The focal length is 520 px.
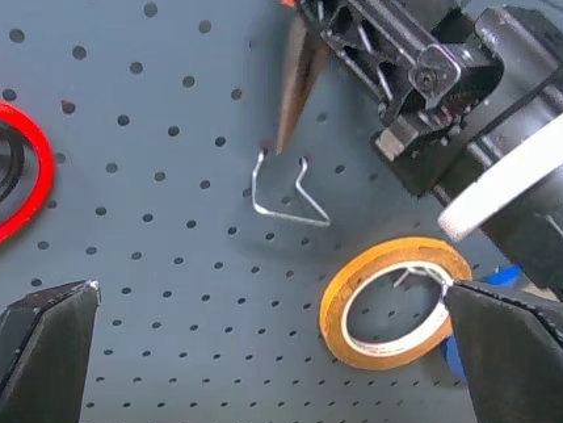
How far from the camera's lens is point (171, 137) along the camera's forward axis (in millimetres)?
242

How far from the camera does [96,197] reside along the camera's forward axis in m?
0.243

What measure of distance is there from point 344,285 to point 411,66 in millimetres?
191

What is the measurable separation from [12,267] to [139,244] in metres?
0.064

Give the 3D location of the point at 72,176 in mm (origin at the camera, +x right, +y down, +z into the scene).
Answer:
(-97, -16, 233)

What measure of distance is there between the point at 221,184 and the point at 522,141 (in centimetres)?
15.2

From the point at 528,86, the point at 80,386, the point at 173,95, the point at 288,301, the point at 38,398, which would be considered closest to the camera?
the point at 38,398

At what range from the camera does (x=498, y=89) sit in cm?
14.9

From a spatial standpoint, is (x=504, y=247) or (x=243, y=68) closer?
(x=504, y=247)

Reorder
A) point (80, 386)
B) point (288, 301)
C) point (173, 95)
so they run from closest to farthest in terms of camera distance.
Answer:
point (80, 386) → point (173, 95) → point (288, 301)

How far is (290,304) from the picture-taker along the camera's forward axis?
0.323m

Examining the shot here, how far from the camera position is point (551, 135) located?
138 mm

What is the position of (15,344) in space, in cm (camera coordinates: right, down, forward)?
(-3.8, 1.9, 6.8)

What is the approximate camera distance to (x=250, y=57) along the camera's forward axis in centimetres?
23.6

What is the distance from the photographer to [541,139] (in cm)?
14.0

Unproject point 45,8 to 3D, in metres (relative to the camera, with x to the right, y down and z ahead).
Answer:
(-0.092, -0.079, 0.197)

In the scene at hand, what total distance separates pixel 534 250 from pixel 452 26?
7.2 centimetres

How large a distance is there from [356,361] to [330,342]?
0.035m

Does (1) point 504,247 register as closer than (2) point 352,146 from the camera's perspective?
Yes

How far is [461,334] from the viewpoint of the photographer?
0.343ft

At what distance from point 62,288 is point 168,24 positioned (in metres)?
0.153

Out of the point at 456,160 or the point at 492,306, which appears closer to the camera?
the point at 492,306

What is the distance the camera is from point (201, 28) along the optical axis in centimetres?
22.4
